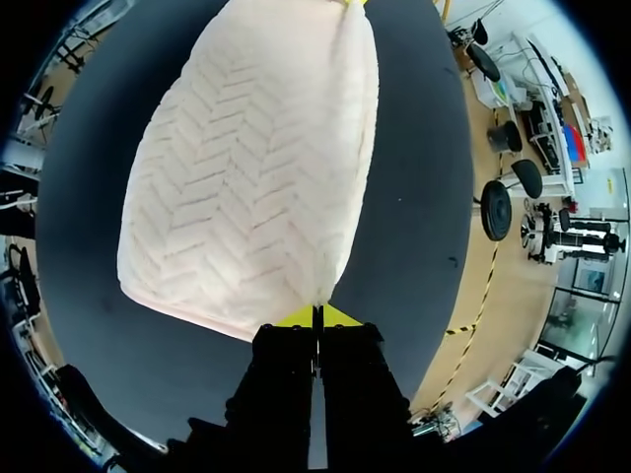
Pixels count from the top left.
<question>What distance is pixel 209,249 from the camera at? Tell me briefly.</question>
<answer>Maybe 14.5 cm.</answer>
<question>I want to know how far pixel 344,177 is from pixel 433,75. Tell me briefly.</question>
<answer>23.0 cm or so.</answer>
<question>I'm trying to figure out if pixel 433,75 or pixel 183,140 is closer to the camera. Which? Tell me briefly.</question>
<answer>Pixel 183,140, it seems.</answer>
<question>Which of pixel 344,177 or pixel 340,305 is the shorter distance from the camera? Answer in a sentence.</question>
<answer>Pixel 344,177 sits closer.</answer>
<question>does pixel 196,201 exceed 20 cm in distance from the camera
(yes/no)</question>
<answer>No</answer>
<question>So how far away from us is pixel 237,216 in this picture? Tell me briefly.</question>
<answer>About 14.9 cm.</answer>
